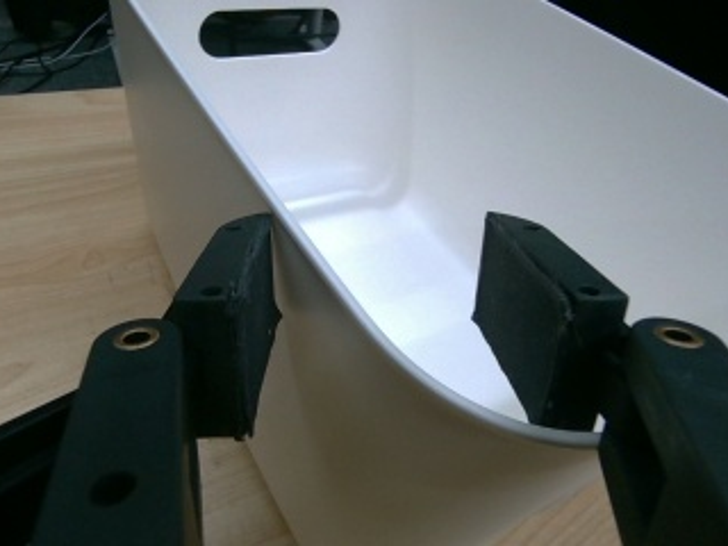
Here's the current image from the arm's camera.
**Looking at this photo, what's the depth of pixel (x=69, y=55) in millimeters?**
about 1645 mm

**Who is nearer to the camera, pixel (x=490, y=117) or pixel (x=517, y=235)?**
pixel (x=517, y=235)

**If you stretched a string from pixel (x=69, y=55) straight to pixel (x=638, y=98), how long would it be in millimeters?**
about 1934 mm

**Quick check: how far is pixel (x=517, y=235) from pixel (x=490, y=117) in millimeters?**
about 205 mm

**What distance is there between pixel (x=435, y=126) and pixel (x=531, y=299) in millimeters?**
about 246 mm

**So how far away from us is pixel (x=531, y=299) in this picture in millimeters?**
about 90 mm

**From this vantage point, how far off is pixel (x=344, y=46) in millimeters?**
about 304 mm

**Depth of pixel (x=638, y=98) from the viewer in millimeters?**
about 223 mm

